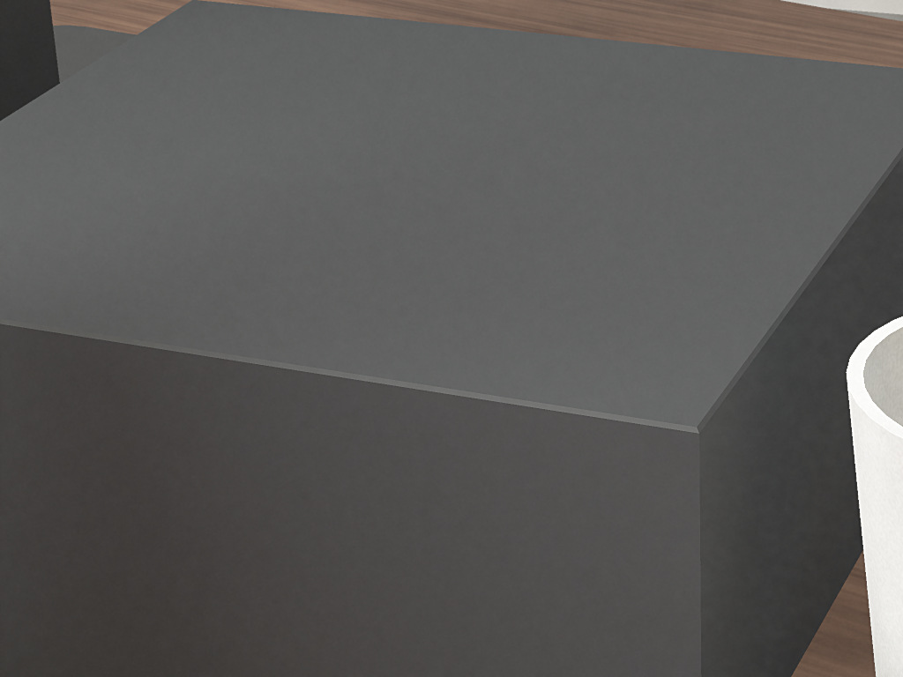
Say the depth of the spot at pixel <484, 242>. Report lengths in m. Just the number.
0.562
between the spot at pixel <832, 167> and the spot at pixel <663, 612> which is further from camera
spot at pixel <832, 167>
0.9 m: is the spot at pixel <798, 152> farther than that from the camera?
no
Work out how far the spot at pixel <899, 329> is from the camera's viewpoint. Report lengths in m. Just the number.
0.489
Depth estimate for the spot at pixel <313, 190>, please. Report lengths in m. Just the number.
0.594
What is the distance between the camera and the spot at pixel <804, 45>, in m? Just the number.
0.943
